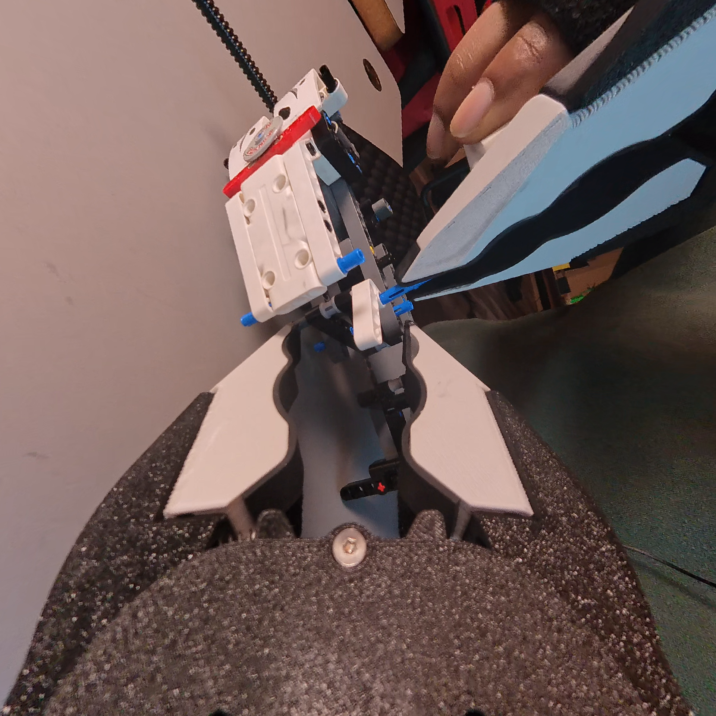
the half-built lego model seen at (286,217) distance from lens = 0.110 m
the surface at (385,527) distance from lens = 0.195 m
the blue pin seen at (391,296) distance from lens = 0.123 m
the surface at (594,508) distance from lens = 0.063 m
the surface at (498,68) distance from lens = 0.087 m
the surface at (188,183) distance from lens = 0.146 m
